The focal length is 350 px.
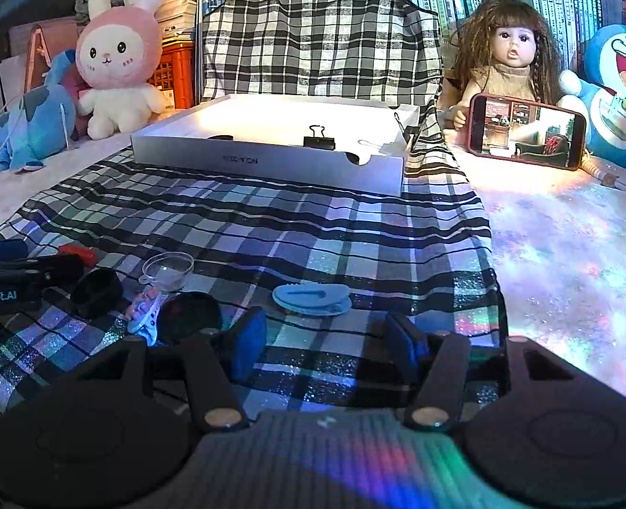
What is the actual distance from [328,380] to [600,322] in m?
0.162

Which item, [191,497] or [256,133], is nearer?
[191,497]

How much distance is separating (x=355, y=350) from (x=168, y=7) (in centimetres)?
65.1

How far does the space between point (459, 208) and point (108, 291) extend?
9.96 inches

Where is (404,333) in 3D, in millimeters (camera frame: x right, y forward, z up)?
(27, 102, -24)

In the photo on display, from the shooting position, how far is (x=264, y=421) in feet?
0.190

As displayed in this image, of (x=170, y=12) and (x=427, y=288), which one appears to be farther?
(x=170, y=12)

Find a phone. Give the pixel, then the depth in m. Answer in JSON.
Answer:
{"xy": [524, 132], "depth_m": 0.365}

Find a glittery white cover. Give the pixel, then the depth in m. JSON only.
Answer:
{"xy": [593, 269], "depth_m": 0.195}

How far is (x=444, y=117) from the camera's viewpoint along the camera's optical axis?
1.563ft

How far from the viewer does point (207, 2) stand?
1.644ft

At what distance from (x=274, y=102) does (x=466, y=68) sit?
0.960 feet

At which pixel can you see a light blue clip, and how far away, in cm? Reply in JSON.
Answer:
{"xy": [311, 298], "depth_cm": 18.5}

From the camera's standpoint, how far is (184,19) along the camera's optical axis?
50.9 cm

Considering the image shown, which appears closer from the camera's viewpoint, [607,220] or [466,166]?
[607,220]

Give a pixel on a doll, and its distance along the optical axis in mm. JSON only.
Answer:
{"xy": [513, 65], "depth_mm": 377}

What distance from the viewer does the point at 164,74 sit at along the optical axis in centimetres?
57.2

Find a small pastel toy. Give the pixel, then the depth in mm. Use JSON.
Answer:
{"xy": [144, 312], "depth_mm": 160}

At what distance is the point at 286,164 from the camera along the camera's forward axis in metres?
0.304

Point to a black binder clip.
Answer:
(318, 141)

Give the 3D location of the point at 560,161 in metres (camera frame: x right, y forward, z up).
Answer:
(0.318, 0.365, 0.115)

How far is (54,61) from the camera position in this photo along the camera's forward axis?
43.6 cm

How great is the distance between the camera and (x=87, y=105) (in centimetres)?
50.1
